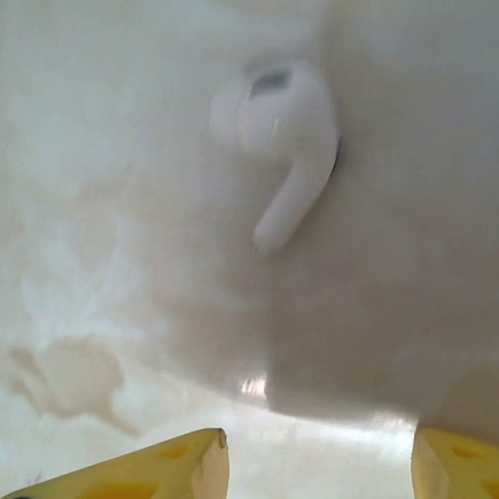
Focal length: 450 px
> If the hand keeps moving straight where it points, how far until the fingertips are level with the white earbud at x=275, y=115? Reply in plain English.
The forward offset of the white earbud from the gripper's fingertips along the gripper's pointing direction is 21 millimetres.
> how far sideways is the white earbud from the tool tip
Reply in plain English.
Relative to the jaws, the side-to-side position of the white earbud is 8 millimetres left.
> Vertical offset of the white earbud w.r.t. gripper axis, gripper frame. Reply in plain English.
In the gripper frame, the vertical correction needed to align with the white earbud is 64 millimetres up.
